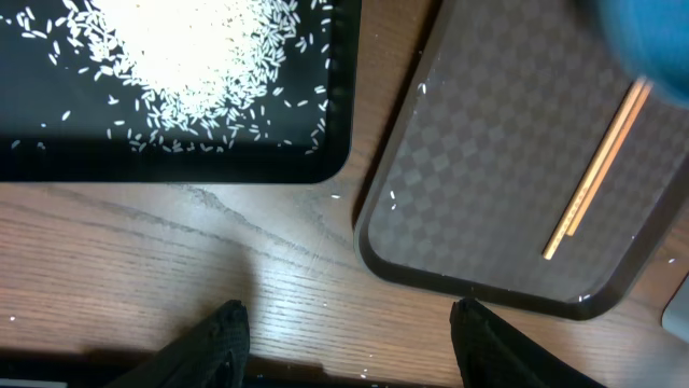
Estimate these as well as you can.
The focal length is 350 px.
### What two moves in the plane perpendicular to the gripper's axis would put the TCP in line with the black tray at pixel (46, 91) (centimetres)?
17.7 left; 3.7 up

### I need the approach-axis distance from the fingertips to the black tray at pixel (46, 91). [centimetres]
13.9

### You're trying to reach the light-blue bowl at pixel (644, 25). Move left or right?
right

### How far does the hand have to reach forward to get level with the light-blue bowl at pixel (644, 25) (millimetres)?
205

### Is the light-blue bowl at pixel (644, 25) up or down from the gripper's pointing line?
up

